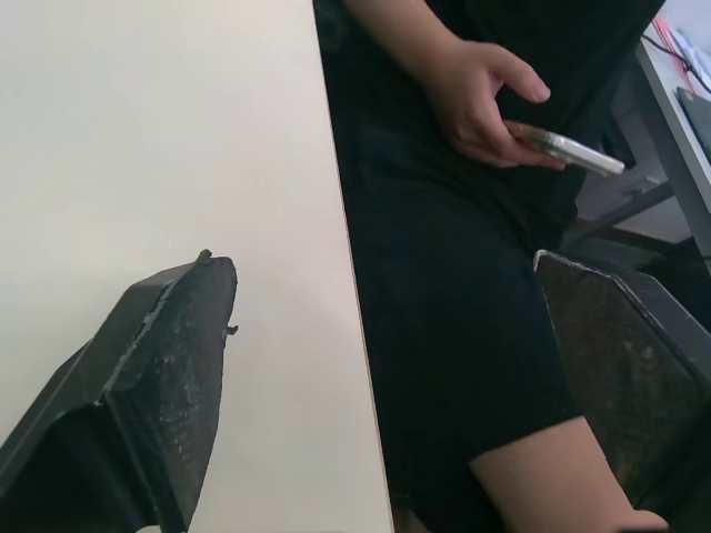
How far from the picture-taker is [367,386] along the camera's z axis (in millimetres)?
139

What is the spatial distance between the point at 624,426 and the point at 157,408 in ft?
0.23

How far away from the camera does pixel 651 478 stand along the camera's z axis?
2.49 inches

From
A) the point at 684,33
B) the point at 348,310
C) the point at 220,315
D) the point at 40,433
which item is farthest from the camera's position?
the point at 684,33

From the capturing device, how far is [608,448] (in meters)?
0.07

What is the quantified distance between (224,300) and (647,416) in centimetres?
8.0

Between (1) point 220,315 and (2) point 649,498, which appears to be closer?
(2) point 649,498

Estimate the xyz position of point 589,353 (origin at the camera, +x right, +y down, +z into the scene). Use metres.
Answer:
(0.042, 0.016, 0.078)

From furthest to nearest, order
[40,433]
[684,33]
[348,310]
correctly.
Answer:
[684,33]
[348,310]
[40,433]

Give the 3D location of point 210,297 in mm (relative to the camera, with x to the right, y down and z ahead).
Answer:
(-28, 6, 85)

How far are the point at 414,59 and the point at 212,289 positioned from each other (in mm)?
411

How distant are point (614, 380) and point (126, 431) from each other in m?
0.07

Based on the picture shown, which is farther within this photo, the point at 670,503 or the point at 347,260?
the point at 347,260

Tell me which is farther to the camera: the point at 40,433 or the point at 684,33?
the point at 684,33

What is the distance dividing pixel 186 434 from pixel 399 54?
44.6 cm

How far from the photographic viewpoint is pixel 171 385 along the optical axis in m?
0.06

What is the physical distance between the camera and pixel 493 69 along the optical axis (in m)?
0.40

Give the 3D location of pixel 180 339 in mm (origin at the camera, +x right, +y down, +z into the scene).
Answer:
(-27, 11, 67)

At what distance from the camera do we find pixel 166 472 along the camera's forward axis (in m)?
0.06

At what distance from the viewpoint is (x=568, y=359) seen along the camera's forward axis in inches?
3.40

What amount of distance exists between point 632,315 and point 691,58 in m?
1.03

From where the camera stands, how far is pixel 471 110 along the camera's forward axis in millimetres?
417

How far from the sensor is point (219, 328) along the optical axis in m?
0.09
